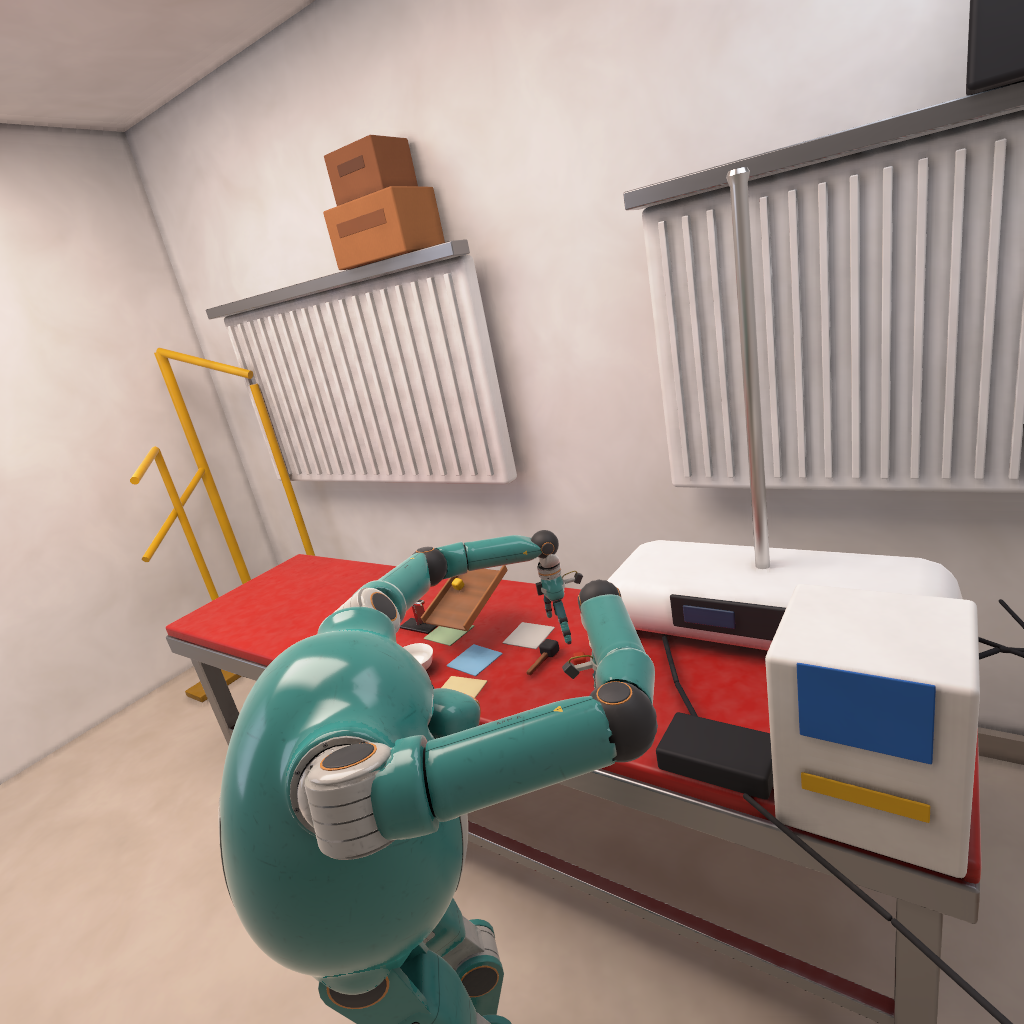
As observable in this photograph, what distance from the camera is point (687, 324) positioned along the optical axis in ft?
6.277

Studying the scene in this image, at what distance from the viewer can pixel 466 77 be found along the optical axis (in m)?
2.137

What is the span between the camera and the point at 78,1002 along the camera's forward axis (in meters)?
1.833

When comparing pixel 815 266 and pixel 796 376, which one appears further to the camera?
pixel 796 376

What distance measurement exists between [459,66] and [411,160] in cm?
35.6

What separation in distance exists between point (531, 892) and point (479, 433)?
1616mm

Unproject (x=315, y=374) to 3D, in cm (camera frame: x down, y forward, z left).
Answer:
(-65.6, 295.4, 93.8)

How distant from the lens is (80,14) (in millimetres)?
2117

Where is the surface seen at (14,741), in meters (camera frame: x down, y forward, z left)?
(1.101, 2.969, 2.386)

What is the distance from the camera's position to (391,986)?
0.953 meters

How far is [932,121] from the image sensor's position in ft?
4.554

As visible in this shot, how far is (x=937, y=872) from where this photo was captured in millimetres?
1021

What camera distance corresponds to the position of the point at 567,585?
2784mm

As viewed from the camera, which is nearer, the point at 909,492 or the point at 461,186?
the point at 909,492

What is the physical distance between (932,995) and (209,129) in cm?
389.8

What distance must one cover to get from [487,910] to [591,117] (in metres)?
2.469

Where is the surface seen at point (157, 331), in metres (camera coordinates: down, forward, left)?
(-0.999, 3.427, 1.962)

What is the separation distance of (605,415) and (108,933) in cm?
244.9

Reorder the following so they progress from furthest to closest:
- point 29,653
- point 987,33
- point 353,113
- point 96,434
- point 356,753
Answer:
point 96,434
point 29,653
point 353,113
point 987,33
point 356,753

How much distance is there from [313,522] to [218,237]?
5.216ft

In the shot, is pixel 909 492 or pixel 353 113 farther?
pixel 353 113

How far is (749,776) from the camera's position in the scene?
116.5cm

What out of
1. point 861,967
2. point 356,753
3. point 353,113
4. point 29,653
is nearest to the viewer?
point 356,753
